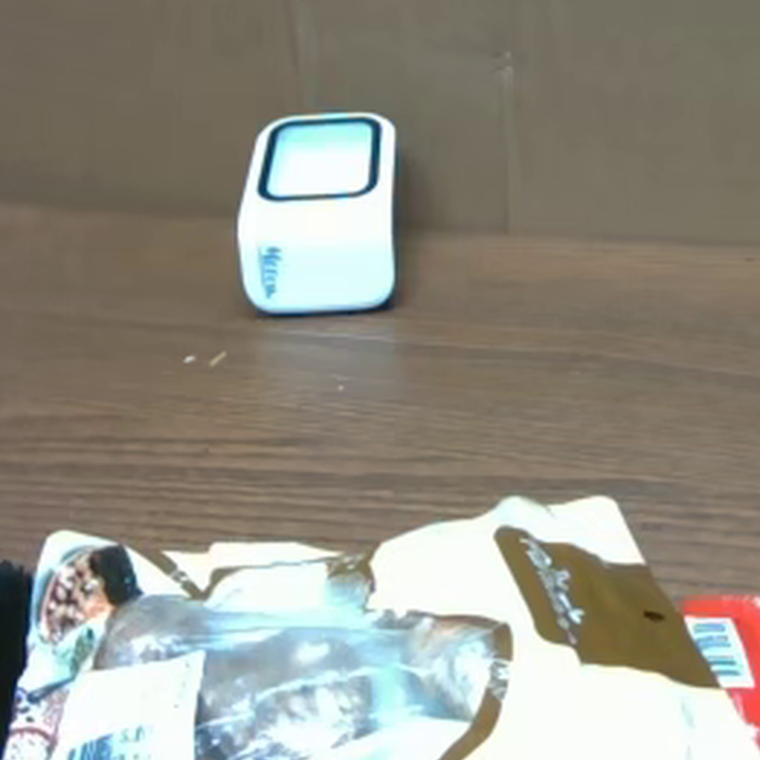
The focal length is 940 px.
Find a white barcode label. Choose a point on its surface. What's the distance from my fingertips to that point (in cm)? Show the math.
Where the fingertips would meet: pixel (476, 611), depth ≈ 9.5 cm
White barcode label: pixel (715, 633), depth ≈ 31.7 cm
Forward = object depth − fingertip depth = 31.7 − 9.5 = 22.2 cm
Right of the fingertips ≈ 8.0 cm
Down from the fingertips ≈ 9.0 cm
Straight-line distance = √(forward² + right² + down²) = √(22.2² + 8.0² + 9.0²) = 25.3 cm
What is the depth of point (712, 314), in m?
0.539
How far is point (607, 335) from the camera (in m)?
0.524
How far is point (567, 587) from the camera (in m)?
0.317
